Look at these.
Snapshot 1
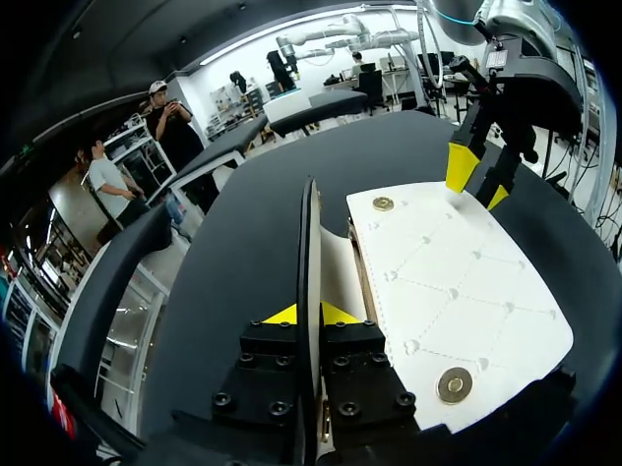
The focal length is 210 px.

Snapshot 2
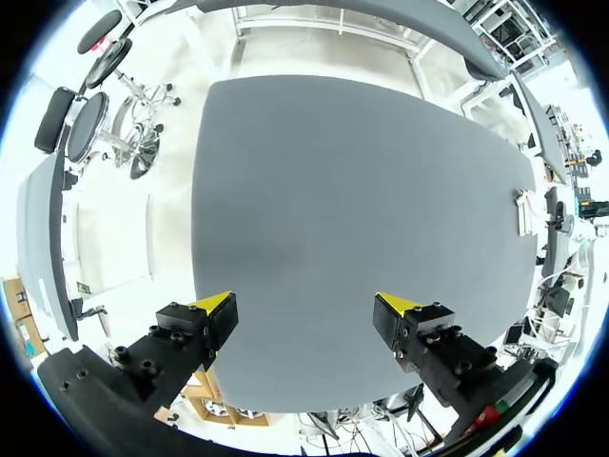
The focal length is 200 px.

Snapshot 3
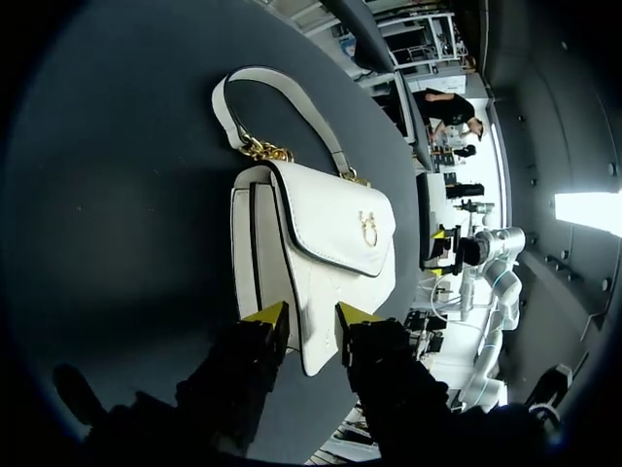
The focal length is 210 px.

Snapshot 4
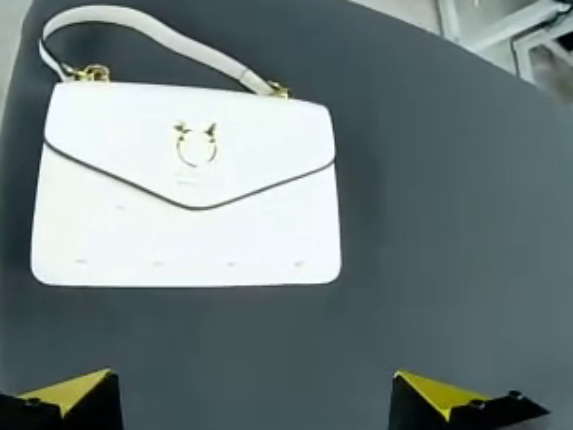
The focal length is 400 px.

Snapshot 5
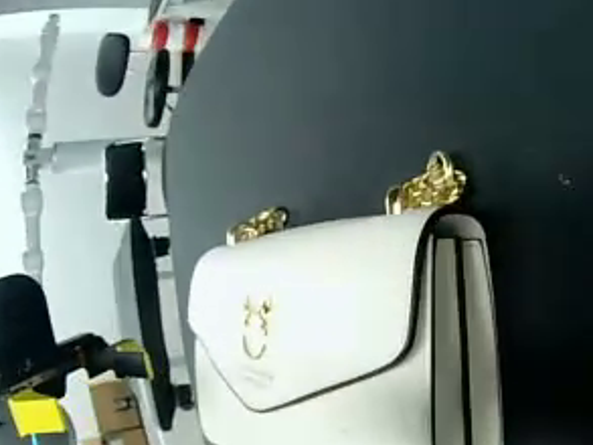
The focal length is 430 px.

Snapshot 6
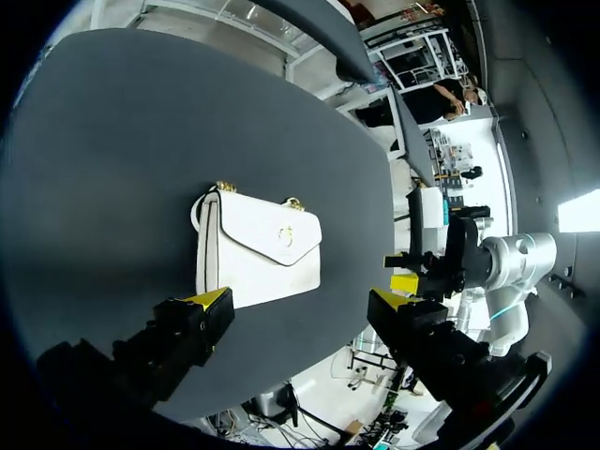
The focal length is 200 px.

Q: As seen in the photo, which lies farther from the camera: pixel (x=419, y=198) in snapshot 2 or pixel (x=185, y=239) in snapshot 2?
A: Pixel (x=185, y=239) in snapshot 2
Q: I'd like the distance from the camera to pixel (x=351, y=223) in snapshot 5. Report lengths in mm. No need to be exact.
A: 173 mm
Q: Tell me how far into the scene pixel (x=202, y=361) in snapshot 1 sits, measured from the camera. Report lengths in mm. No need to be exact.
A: 190 mm
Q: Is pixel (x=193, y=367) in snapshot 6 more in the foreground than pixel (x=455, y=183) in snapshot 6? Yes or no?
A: Yes
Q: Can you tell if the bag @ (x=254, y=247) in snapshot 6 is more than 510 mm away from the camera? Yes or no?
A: No
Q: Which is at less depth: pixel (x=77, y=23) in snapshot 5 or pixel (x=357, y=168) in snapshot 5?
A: Pixel (x=357, y=168) in snapshot 5
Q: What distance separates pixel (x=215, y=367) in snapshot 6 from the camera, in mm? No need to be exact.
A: 236 mm
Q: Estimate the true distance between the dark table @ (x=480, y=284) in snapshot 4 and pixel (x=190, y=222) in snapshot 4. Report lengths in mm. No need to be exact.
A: 331 mm
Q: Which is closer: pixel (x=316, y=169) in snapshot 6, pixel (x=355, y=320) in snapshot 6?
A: Pixel (x=316, y=169) in snapshot 6
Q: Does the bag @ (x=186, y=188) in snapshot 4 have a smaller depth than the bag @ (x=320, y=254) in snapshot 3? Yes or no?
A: No
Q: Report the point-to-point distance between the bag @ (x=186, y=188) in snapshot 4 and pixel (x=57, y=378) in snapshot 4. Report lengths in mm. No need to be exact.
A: 181 mm
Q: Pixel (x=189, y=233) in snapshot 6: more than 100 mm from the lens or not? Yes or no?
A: Yes
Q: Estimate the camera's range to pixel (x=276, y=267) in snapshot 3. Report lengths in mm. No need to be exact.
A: 119 mm
